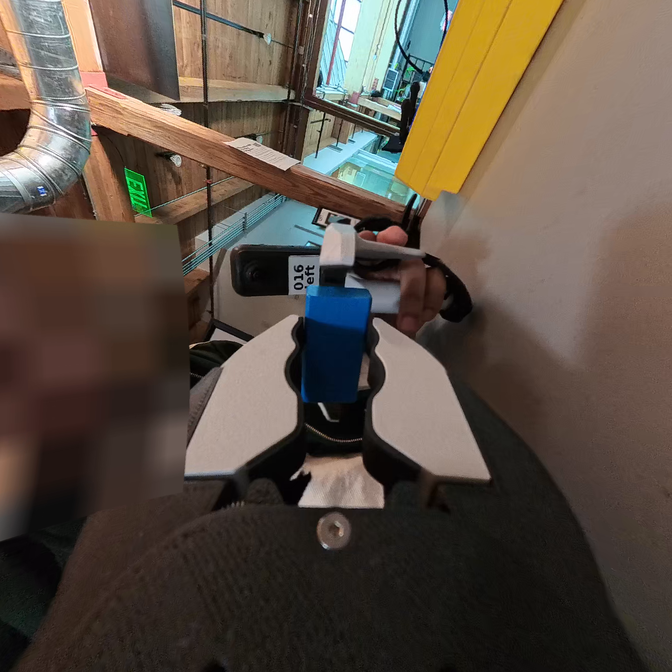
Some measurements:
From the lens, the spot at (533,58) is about 33 cm away.
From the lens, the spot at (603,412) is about 10 cm away.
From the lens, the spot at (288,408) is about 8 cm away.
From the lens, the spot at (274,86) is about 463 cm away.
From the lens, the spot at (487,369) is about 18 cm away.
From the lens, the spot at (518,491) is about 6 cm away.
